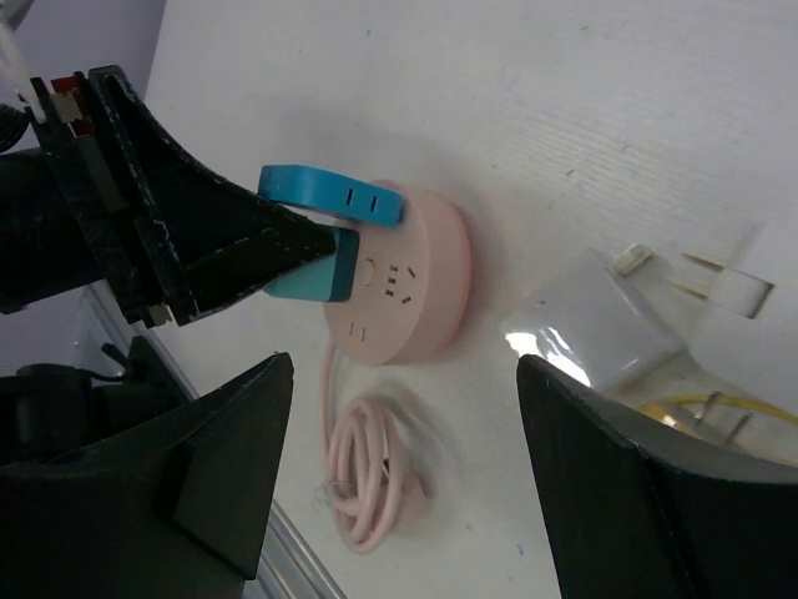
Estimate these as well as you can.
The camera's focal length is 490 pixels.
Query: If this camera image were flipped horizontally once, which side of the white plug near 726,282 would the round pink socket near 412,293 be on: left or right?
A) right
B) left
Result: A
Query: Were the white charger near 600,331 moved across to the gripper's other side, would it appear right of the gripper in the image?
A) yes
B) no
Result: B
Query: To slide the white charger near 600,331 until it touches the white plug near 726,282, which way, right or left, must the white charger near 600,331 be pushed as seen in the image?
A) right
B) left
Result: A
